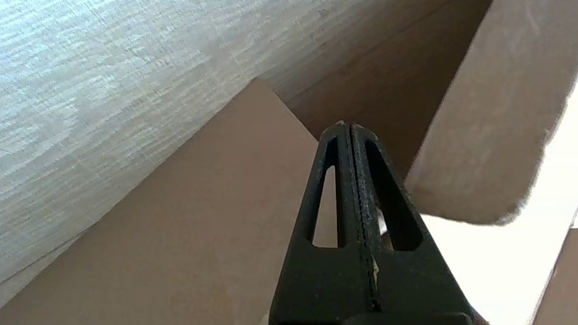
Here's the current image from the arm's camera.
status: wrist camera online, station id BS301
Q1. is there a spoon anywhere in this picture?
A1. no, there isn't

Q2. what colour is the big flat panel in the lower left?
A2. brown

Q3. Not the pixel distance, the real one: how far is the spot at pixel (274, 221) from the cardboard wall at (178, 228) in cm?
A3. 6.6

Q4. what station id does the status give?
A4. the station id is BS301.

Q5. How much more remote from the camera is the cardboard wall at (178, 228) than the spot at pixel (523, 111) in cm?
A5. 8.4

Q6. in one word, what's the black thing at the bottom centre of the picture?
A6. gripper

